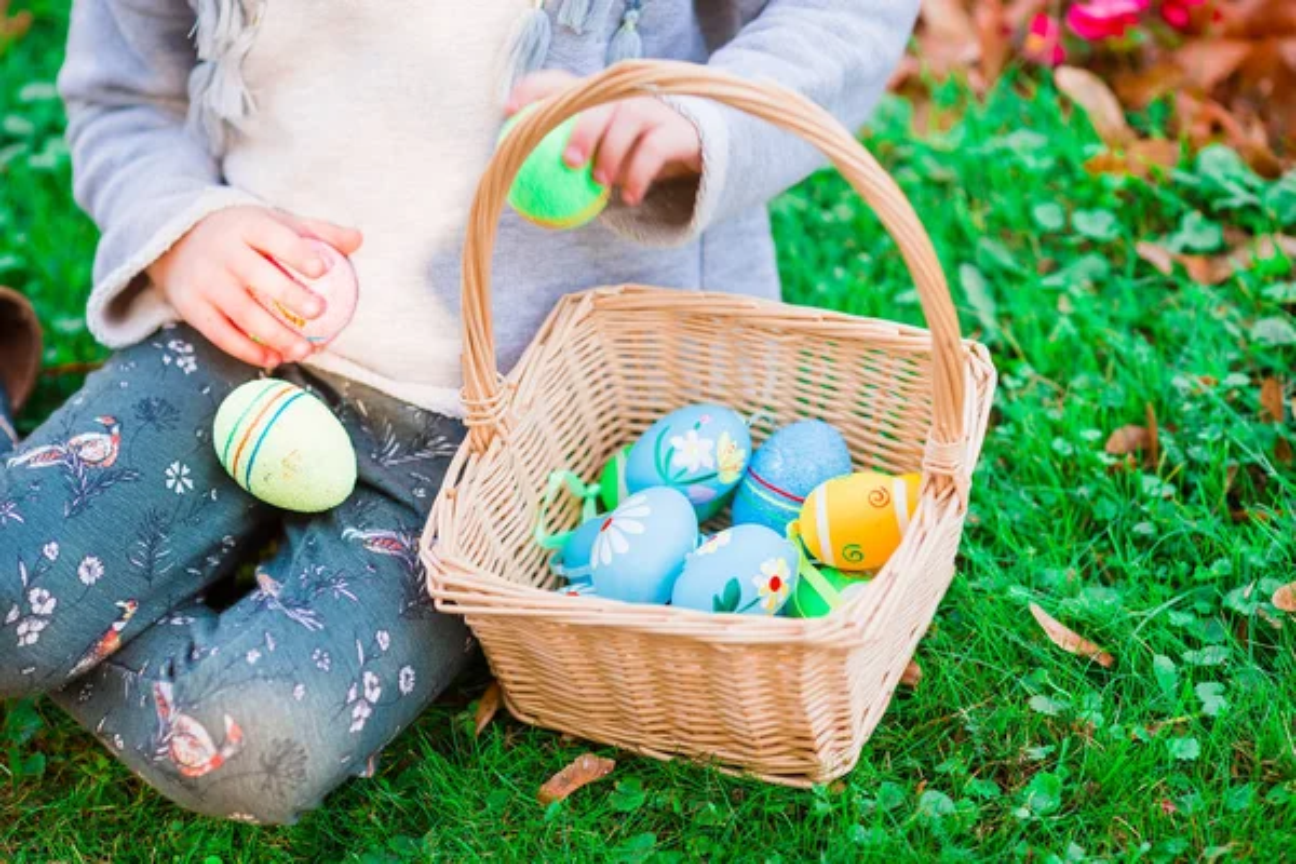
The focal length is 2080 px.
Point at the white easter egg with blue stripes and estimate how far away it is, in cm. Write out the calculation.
Position in the image: (284, 446)
Opposite edges: (223, 402), (348, 495)
Size in the image = sqrt((348 - 223)**2 + (495 - 402)**2) = 156 px
Physical size ~ 6.5 cm
Distance = focal length * physical size / size in the image = 2080 * 6.5 / 156 = 86.7 cm
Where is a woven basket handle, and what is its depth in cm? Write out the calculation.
Position in the image: (752, 104)
Opposite edges: (471, 212), (925, 230)
Size in the image = sqrt((925 - 471)**2 + (230 - 212)**2) = 454 px
Physical size ~ 16.9 cm
Distance = focal length * physical size / size in the image = 2080 * 16.9 / 454 = 77.4 cm
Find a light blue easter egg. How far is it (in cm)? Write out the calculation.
Position in the image: (692, 456)
Opposite edges: (627, 469), (750, 443)
Size in the image = sqrt((750 - 627)**2 + (469 - 443)**2) = 126 px
Physical size ~ 5.5 cm
Distance = focal length * physical size / size in the image = 2080 * 5.5 / 126 = 90.8 cm
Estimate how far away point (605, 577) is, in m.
0.85
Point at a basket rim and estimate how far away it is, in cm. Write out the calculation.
Position in the image: (670, 621)
Opposite edges: (420, 543), (986, 426)
Size in the image = sqrt((986 - 420)**2 + (543 - 426)**2) = 578 px
Physical size ~ 22.3 cm
Distance = focal length * physical size / size in the image = 2080 * 22.3 / 578 = 80.2 cm
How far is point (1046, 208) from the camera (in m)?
1.14
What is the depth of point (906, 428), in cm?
93.3
